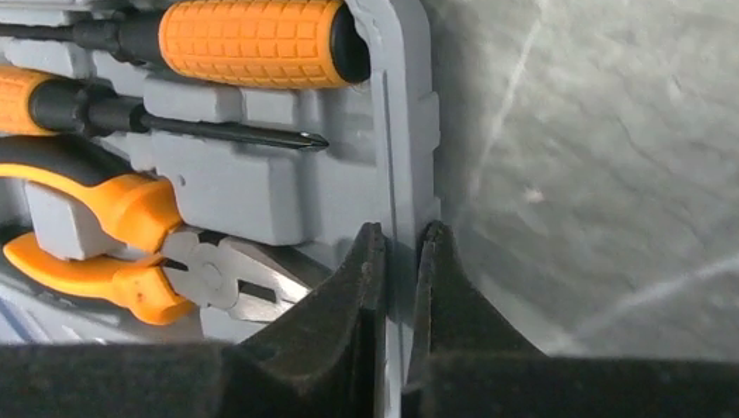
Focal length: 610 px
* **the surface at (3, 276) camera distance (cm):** 25.0
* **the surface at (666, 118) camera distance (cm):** 11.4
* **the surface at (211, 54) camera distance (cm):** 14.5
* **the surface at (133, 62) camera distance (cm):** 17.2
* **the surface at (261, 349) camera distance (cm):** 7.9
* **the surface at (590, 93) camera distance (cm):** 12.1
